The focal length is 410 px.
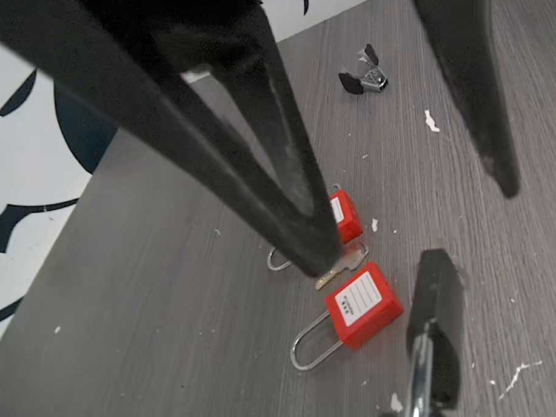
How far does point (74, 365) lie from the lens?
0.49m

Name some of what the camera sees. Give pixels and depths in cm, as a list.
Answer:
- shackle (418, 382): 8.3 cm

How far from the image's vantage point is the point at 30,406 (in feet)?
1.63

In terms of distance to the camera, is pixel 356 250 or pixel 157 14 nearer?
pixel 157 14

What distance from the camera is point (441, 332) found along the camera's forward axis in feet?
0.30

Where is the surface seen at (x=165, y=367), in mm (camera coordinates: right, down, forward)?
(-90, 130, 404)

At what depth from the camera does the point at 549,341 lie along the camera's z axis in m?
0.21

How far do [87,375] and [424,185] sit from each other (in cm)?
36.7

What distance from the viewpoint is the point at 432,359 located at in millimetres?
87

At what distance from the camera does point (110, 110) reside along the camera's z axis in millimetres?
93

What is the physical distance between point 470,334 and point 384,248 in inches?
3.96

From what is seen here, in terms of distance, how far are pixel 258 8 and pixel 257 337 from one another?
273 mm

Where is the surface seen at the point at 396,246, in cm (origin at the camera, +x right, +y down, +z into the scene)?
(9.4, 2.8, 31.4)

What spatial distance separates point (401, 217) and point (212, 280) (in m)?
0.20

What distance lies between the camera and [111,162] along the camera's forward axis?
751 millimetres

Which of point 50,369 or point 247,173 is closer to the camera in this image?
point 247,173

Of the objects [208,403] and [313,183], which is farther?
[208,403]

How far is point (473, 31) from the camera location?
0.06m
